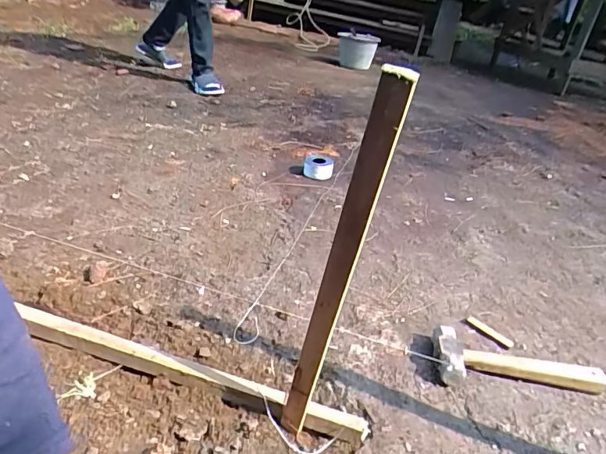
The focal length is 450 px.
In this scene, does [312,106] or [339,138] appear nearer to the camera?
[339,138]

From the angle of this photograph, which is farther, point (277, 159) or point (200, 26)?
point (200, 26)

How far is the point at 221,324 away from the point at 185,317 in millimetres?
62

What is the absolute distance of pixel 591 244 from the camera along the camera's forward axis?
1146 mm

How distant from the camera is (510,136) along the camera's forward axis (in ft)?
5.888

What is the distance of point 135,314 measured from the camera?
74.5cm

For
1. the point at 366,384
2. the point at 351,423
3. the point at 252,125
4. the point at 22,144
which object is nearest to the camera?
the point at 351,423

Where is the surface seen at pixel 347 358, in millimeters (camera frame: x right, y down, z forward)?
(73, 215, 736)

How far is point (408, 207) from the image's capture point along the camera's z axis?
120.7cm

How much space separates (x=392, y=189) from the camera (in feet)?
4.227

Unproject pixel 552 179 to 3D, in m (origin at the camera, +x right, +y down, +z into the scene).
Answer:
(0.813, -0.157, 1.470)

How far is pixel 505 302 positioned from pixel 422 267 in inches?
7.04

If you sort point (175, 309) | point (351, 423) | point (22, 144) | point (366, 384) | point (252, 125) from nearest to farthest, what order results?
point (351, 423) → point (366, 384) → point (175, 309) → point (22, 144) → point (252, 125)

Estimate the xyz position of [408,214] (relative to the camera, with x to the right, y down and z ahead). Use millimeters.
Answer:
(276, -34, 1176)

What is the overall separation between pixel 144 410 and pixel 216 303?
22.8 centimetres

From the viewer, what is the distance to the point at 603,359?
0.808 metres

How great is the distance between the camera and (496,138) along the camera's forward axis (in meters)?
1.777

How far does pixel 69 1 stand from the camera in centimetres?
220.9

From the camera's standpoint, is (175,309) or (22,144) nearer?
(175,309)

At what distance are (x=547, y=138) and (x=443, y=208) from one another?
90.3 cm

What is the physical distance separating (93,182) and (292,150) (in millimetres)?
595

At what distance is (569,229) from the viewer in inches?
47.35

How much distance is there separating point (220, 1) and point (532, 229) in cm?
217.2
